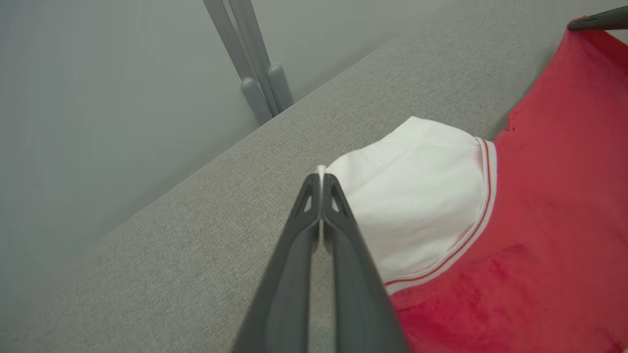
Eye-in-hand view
In this picture, how far from the camera is point (122, 77)?
a) 38.9 cm
b) 26.2 cm
Answer:
a
I'm trying to tell which is farther from the camera, point (122, 270) or point (277, 109).
a) point (122, 270)
b) point (277, 109)
Answer:
b
Less than 40 cm between the lens and point (269, 93)?
a) Yes
b) No
Answer:
b
Based on this photo, what's the distance between point (122, 77) and point (277, 109)?
a) 33.6 cm
b) 16.1 cm
Answer:
a
In this picture, how far from the camera is point (163, 205)?
a) 242.7 cm
b) 55.6 cm
c) 116.1 cm
d) 26.6 cm
Answer:
d
Give me the depth of point (332, 49).
a) 253.1 cm
b) 127.1 cm
c) 63.8 cm
Answer:
c
Give the depth of point (129, 160) relative to the camera.
a) 23.0 cm
b) 103.4 cm
c) 219.0 cm
d) 48.8 cm
Answer:
d
From point (332, 49), how far is point (129, 160)?
a) 54.9 cm
b) 95.2 cm
c) 31.7 cm
d) 18.3 cm
Answer:
a
